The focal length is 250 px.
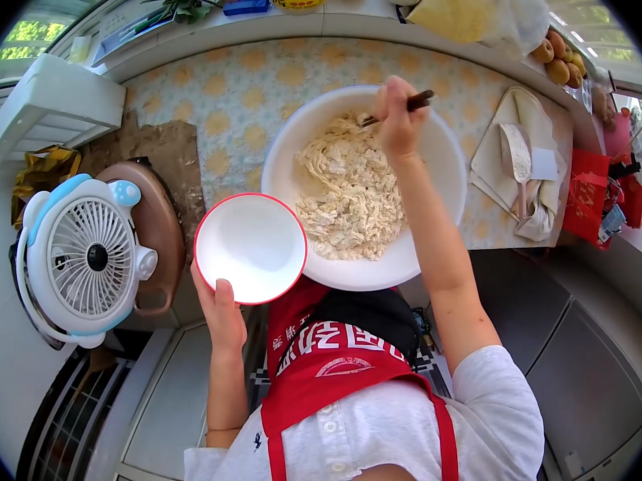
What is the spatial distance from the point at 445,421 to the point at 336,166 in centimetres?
40.9

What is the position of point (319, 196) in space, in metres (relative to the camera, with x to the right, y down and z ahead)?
(-0.003, -0.084, 0.470)

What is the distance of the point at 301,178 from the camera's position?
0.456 m

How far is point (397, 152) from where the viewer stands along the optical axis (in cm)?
27.7

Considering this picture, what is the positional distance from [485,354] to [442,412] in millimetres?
79

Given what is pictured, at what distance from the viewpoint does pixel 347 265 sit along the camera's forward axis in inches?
18.85

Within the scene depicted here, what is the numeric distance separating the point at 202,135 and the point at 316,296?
0.444 metres

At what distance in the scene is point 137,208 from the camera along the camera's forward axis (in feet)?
1.216

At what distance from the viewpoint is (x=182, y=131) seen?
41.1 centimetres

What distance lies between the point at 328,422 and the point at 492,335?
0.722 feet

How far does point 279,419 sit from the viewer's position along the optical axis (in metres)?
0.207

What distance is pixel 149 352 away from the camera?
47.64 inches

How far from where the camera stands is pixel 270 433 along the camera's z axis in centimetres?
19.0

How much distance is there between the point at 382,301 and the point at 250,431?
351 mm

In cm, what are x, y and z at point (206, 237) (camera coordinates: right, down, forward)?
(-13.7, -0.5, 27.5)

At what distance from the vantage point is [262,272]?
29.8 centimetres

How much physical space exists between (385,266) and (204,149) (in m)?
0.433

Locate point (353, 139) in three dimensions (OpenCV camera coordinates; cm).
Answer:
(5.8, -18.4, 42.1)
